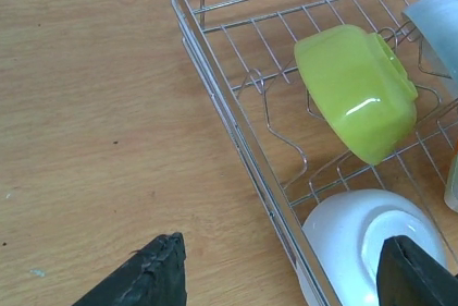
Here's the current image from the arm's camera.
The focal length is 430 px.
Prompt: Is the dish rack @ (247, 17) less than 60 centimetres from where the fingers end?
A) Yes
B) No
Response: A

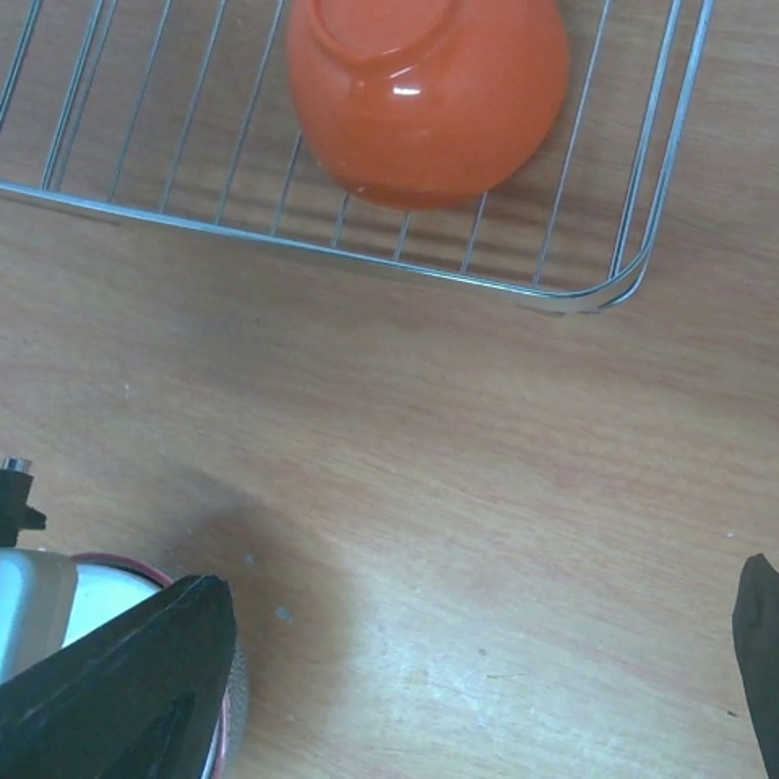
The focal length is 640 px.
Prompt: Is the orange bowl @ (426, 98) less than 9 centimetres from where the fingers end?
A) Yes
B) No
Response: B

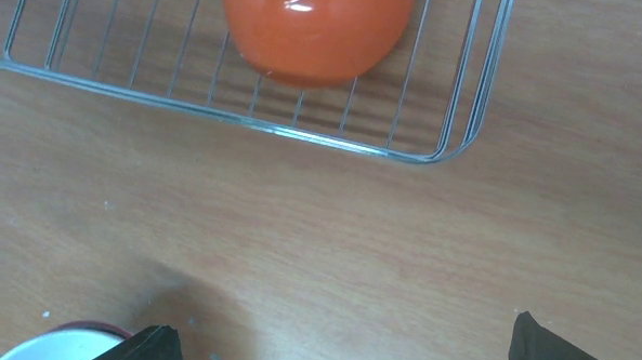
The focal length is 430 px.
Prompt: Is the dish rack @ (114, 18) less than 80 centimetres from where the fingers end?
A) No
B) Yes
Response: B

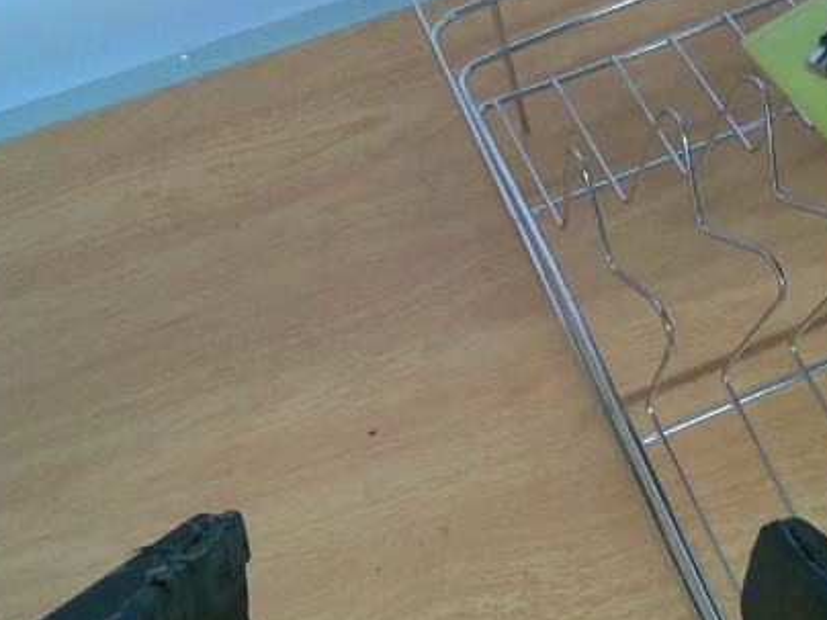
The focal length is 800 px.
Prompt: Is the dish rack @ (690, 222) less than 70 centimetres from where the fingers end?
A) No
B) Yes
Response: B

